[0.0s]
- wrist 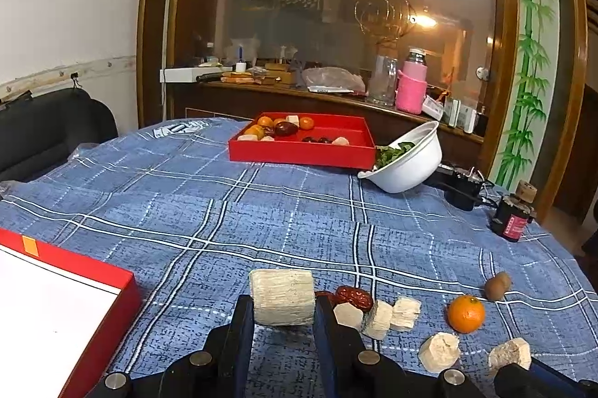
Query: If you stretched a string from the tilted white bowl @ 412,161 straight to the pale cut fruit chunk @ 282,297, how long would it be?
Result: Looks like 0.296 m.
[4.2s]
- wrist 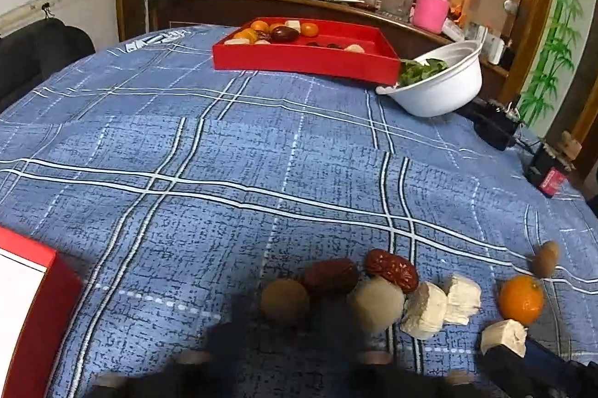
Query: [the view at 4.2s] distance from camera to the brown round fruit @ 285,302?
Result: Roughly 0.113 m.
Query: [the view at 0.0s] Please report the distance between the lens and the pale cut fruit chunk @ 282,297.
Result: Close to 0.114 m.
